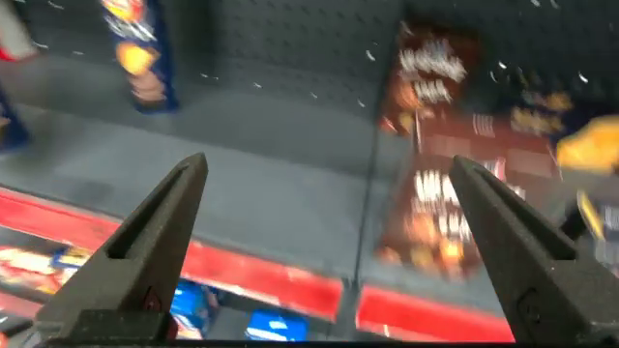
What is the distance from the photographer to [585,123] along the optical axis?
15.65 inches

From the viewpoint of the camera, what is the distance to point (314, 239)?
0.321m

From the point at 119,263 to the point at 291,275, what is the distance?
24.1 cm

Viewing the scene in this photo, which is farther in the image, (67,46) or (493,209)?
(67,46)

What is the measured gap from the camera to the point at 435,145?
0.210 meters

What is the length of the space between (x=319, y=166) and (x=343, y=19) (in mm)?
204

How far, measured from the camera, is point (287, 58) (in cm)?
47.6

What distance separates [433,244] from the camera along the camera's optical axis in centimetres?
26.6

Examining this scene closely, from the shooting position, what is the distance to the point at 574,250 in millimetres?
78

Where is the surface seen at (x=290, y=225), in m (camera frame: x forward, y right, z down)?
(0.331, -0.017, 0.054)

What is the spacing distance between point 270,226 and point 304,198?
52 mm

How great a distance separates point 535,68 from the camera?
0.403 meters

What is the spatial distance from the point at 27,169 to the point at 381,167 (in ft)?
1.379

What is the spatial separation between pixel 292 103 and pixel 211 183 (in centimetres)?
18.7

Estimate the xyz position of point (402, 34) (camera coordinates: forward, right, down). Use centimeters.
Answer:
(39.1, 11.9, -17.3)

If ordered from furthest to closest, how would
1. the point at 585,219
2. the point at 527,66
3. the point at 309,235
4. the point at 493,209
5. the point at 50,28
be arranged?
the point at 50,28 → the point at 527,66 → the point at 309,235 → the point at 585,219 → the point at 493,209

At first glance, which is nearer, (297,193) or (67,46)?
(297,193)

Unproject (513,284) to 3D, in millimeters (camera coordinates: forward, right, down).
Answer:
(85, 56, 30)

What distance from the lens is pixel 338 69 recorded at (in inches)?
18.42

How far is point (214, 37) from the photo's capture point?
1.590 ft

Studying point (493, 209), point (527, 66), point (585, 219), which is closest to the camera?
point (493, 209)

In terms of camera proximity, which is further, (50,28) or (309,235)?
(50,28)

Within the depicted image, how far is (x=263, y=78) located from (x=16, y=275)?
0.617 metres
